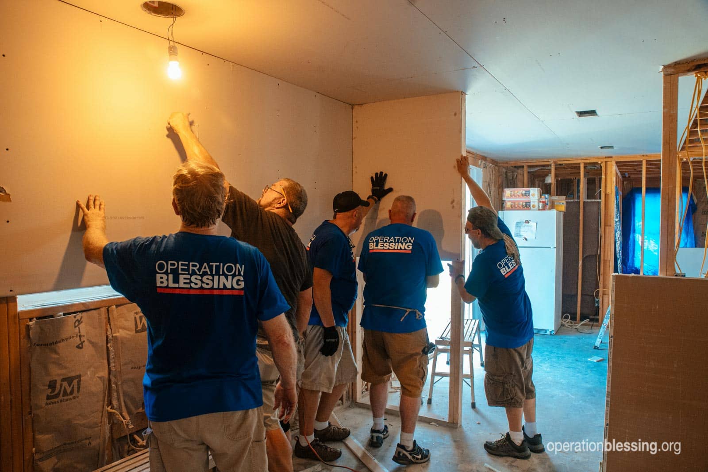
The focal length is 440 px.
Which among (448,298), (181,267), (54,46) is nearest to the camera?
(181,267)

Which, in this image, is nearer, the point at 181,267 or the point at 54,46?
the point at 181,267

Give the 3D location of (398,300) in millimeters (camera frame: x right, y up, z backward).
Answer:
(260, -377, -2592)

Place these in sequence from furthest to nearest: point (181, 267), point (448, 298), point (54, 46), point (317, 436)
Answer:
1. point (448, 298)
2. point (317, 436)
3. point (54, 46)
4. point (181, 267)

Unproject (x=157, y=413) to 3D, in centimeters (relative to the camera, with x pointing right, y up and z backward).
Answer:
(-59, -53, -133)

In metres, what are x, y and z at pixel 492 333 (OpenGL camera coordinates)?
(0.83, -0.58, -2.65)

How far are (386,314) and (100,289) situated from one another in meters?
1.52

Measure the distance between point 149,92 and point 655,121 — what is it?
3931 mm

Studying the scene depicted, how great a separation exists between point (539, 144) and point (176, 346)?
4.65m

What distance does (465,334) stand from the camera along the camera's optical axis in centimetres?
379

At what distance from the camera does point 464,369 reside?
168 inches

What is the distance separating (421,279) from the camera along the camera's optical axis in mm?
2631

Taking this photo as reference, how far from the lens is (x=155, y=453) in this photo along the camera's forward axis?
140 centimetres

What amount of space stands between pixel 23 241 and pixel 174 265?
0.69 meters

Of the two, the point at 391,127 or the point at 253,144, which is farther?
the point at 391,127

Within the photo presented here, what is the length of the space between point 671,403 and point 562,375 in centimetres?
235

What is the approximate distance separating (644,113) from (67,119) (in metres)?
3.85

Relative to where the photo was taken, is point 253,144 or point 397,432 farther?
point 397,432

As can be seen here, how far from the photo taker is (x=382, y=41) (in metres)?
2.07

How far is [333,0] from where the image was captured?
1665 mm

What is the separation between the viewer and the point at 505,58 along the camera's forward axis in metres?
2.30

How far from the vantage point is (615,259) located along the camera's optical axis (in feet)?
19.8

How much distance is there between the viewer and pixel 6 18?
149cm
